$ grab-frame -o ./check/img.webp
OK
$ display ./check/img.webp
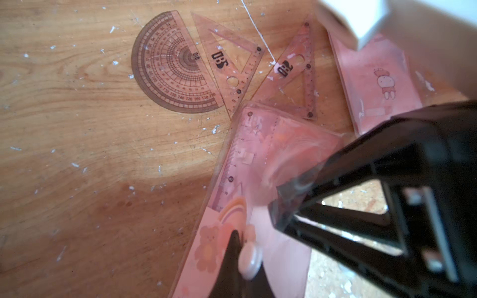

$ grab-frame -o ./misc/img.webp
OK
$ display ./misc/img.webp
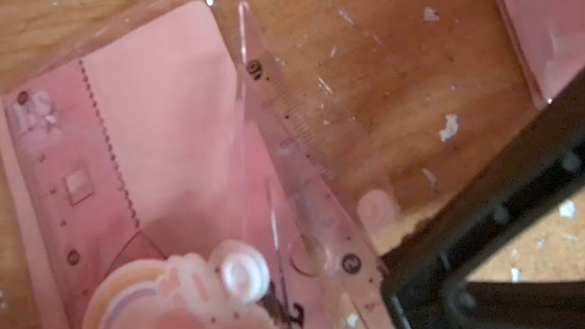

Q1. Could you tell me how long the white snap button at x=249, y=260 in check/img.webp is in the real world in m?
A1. 0.017 m.

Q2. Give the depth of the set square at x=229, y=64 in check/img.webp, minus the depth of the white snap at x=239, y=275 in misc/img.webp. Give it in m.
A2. 0.029 m.

